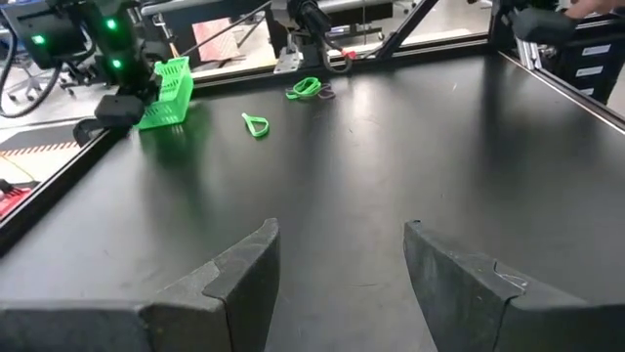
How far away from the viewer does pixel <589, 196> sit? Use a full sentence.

The distance from the camera to pixel <589, 196> is 290 mm.

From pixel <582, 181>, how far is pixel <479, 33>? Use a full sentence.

The distance separating pixel <582, 181> and pixel <479, 33> is roughly 467 mm.

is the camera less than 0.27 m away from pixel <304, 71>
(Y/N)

N

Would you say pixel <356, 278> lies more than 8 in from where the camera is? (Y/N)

Y

